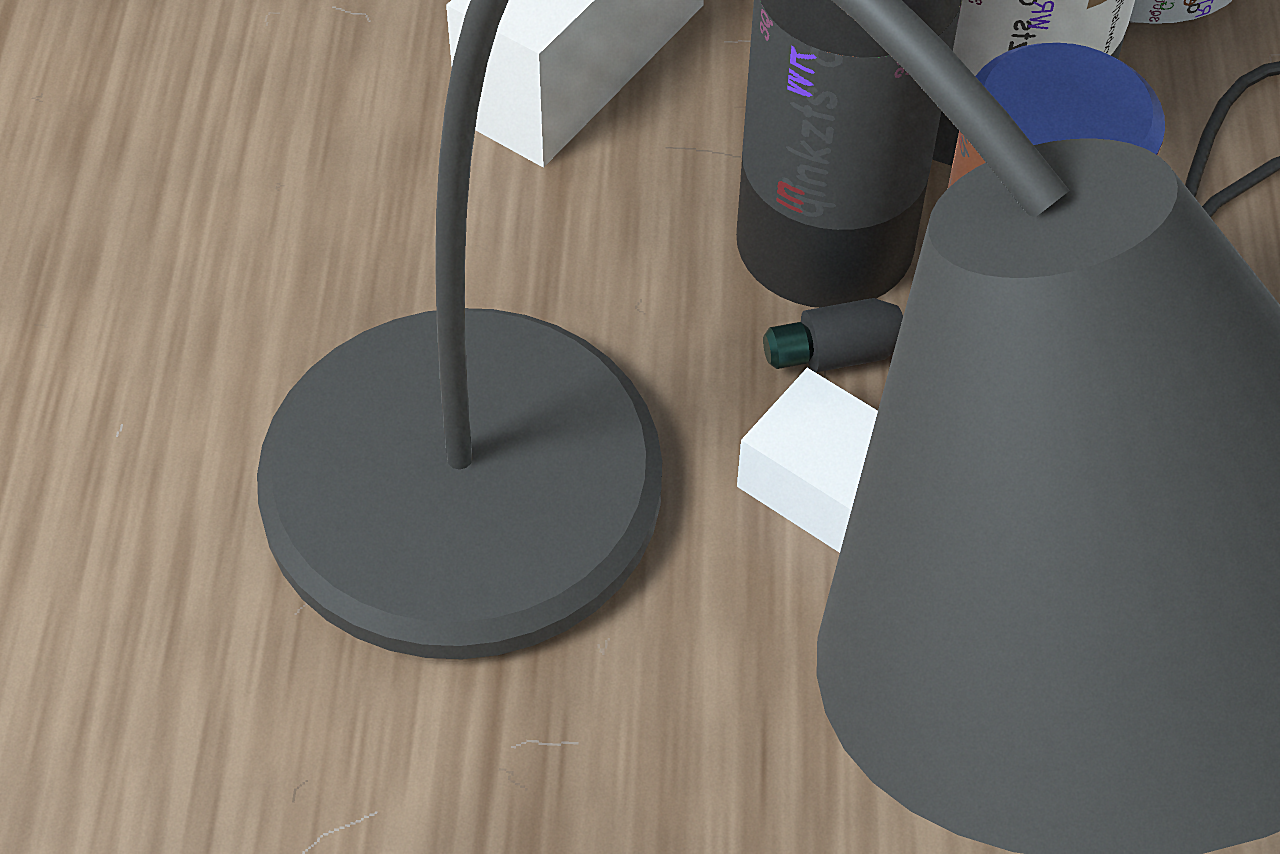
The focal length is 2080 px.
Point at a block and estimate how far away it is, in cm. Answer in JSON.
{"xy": [809, 456], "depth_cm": 61.6}
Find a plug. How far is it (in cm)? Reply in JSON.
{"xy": [836, 336], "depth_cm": 65.1}
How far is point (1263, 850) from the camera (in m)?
0.57
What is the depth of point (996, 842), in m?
0.35
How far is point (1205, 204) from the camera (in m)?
0.70
